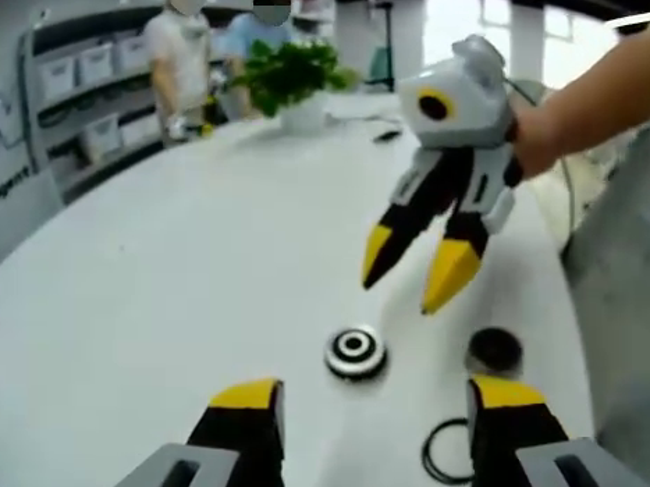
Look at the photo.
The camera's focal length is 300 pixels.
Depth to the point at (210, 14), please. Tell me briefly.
I'd estimate 2.04 meters.
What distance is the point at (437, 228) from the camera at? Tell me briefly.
Looks like 0.34 meters.
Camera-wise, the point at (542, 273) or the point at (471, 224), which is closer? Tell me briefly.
The point at (471, 224).
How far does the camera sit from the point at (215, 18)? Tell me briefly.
2.15 meters or so.
